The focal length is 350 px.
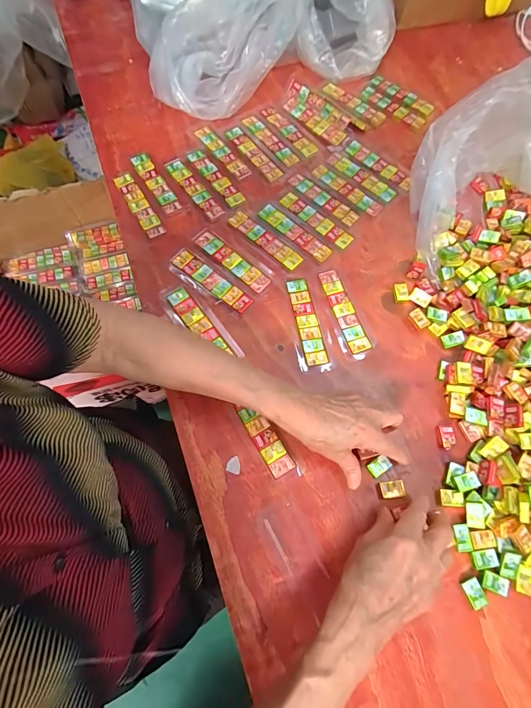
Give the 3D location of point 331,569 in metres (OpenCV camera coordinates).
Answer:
(0.067, 0.219, 0.356)

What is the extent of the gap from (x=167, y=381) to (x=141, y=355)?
0.118 feet

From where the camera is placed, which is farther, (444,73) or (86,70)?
(444,73)

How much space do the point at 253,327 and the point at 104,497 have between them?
24.6 cm

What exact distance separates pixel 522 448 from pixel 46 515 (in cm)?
46.1

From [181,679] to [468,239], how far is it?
1081mm

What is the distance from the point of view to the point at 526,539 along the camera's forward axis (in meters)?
0.36

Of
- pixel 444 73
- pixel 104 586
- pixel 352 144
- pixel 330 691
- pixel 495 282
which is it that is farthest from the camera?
pixel 444 73

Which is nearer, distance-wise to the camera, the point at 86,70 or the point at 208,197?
the point at 208,197

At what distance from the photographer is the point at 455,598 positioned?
0.35m

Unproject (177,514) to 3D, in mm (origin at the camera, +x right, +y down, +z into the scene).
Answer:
(-109, 197, 432)

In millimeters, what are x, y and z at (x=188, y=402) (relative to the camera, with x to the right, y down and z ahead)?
(-88, 56, 402)

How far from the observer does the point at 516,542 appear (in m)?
0.36

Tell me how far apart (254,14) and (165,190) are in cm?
29.1

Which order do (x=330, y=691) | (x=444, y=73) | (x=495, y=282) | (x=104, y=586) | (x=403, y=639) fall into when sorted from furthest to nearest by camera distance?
(x=444, y=73) > (x=495, y=282) > (x=403, y=639) > (x=104, y=586) > (x=330, y=691)

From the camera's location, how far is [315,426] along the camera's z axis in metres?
0.34

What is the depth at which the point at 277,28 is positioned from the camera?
1.674 ft

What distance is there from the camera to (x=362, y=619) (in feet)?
0.90

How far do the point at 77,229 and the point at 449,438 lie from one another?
0.79 meters

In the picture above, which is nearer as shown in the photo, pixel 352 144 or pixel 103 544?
pixel 103 544

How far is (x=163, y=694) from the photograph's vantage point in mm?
796

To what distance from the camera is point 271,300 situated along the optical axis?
459 mm

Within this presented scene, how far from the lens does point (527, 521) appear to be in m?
0.36
